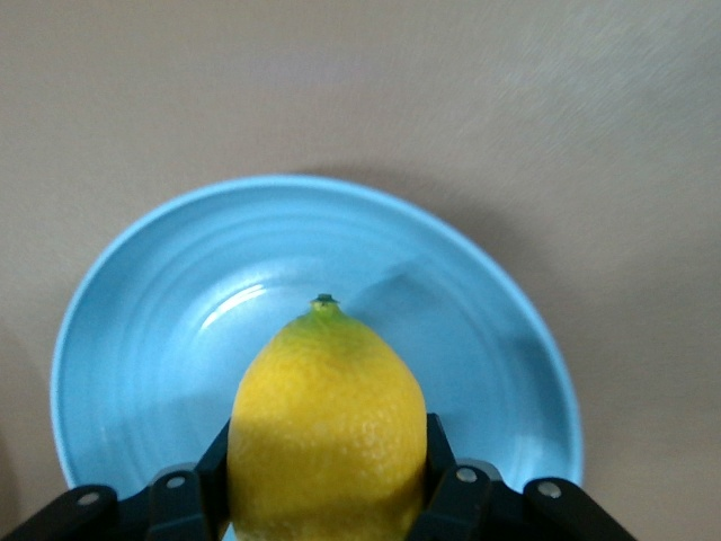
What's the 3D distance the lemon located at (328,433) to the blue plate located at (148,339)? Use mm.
110 mm.
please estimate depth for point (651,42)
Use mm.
140 mm.
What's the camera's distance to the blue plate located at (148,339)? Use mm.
182 mm.
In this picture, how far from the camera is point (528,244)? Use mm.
159 mm.
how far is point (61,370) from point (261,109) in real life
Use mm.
132 mm.
